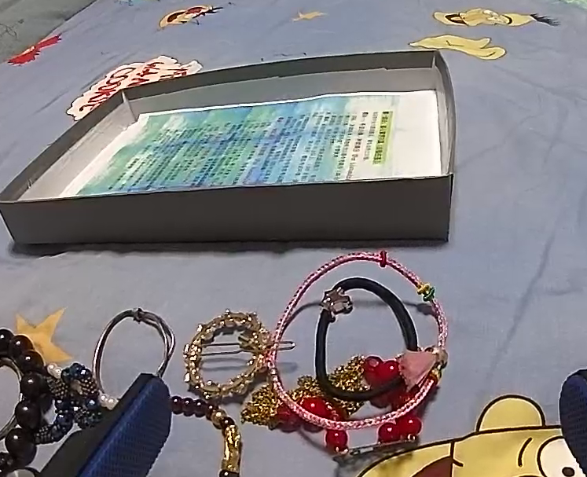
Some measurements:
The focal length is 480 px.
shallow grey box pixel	(x=241, y=218)
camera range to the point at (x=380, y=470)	6 inches
